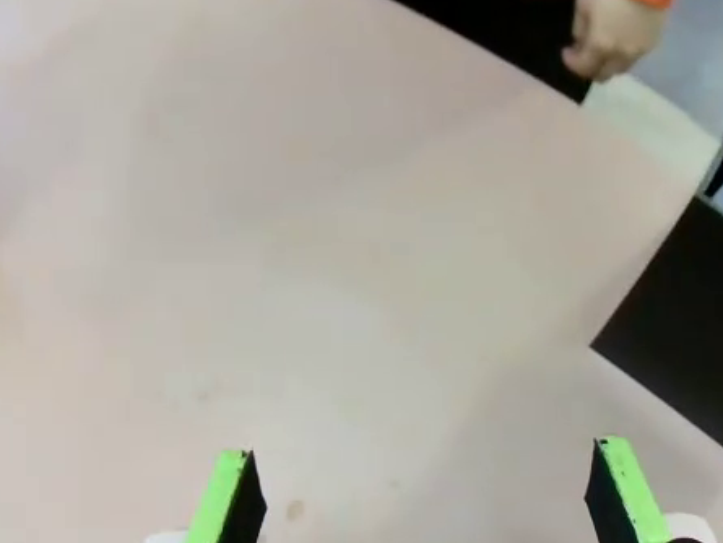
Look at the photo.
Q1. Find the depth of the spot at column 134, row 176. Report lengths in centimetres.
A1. Close to 37.9 cm.

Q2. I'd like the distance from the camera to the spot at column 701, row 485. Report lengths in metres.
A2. About 0.258 m.

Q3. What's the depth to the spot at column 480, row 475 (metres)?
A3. It's 0.273 m away.

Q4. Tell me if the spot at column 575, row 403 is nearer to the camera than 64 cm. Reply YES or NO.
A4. YES

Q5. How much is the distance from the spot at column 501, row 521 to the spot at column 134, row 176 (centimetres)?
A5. About 31.1 cm.

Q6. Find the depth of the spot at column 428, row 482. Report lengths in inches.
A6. The spot at column 428, row 482 sits about 10.8 in away.

